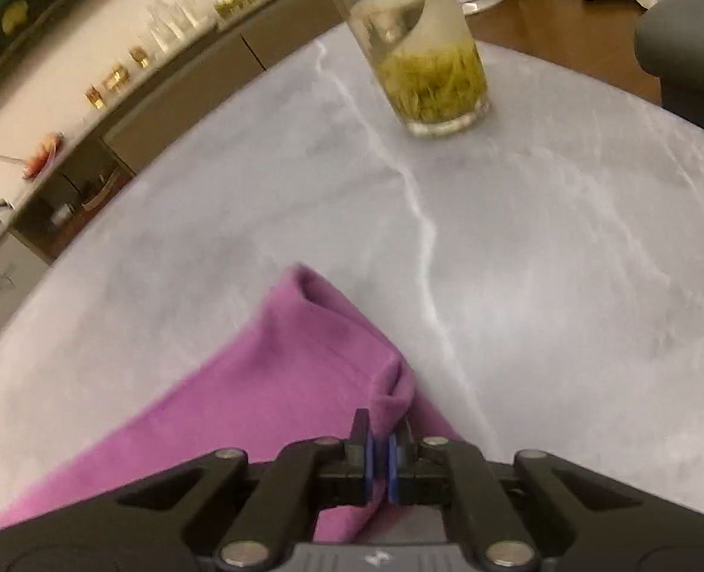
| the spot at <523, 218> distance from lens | 0.179 m |
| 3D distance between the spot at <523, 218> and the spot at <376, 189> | 0.085 m |
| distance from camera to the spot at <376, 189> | 0.236 m |
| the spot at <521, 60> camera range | 0.257 m |
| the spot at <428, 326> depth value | 0.169 m |
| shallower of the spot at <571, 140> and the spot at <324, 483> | The spot at <324, 483> |
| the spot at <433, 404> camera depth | 0.150 m |
